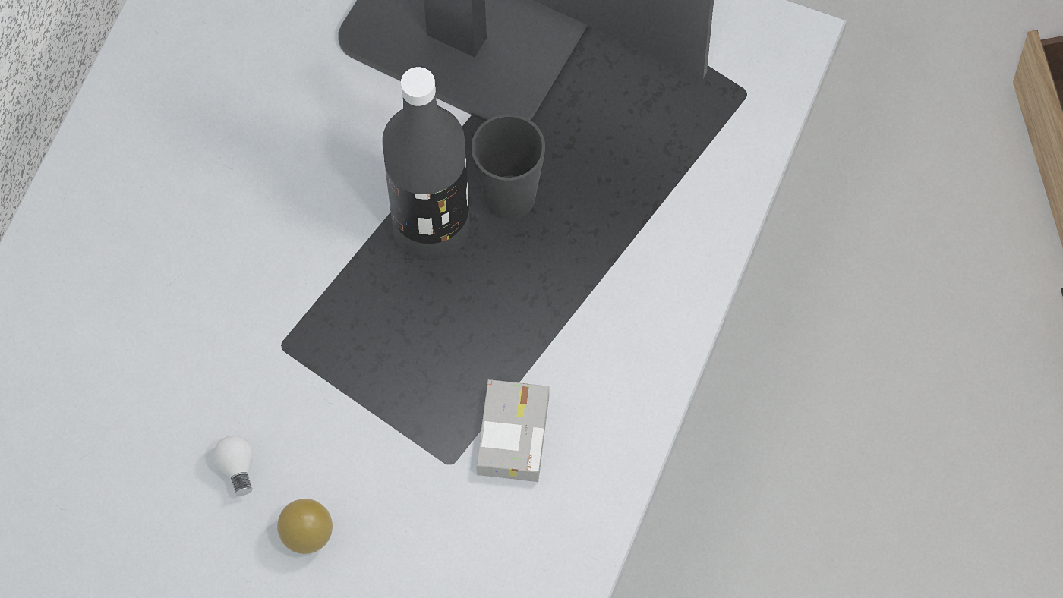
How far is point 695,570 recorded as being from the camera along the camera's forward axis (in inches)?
136.27

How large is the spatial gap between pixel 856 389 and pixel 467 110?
32.39 inches

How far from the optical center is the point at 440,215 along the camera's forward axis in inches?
109.68

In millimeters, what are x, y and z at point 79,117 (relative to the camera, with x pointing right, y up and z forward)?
(-451, 181, 2942)

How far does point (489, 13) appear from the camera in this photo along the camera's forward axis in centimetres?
297.3

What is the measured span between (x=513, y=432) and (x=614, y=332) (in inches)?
5.99

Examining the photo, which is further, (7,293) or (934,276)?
(934,276)

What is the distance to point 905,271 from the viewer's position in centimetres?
361.2

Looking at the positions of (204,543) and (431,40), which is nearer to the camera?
(204,543)

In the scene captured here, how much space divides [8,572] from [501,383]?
493 millimetres

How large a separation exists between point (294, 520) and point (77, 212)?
41.3 centimetres

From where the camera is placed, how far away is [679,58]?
9.170ft

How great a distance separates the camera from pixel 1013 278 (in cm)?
360.7

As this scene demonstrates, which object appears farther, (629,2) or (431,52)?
(431,52)

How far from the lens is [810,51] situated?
9.726ft

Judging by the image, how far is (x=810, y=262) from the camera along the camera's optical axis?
3618 millimetres

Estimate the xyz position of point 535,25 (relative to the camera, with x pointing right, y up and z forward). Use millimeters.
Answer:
(4, 275, 2967)
